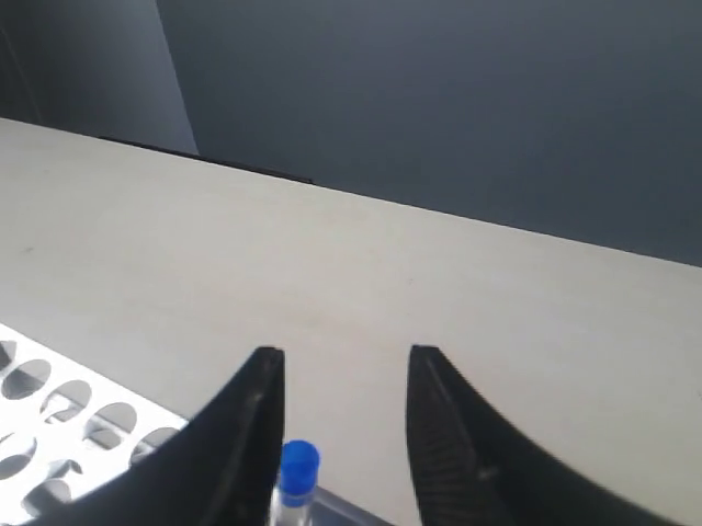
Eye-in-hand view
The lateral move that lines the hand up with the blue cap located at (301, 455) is 0.5 in to the left.
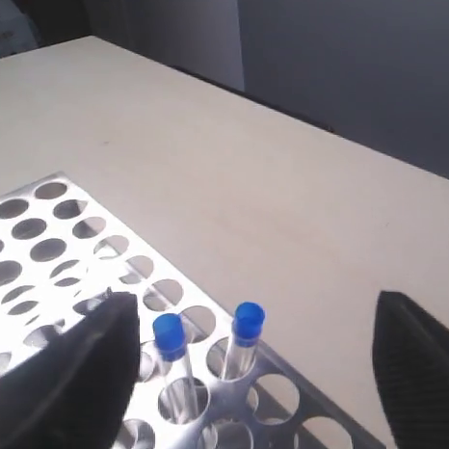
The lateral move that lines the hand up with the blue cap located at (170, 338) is 1.3 in to the left.
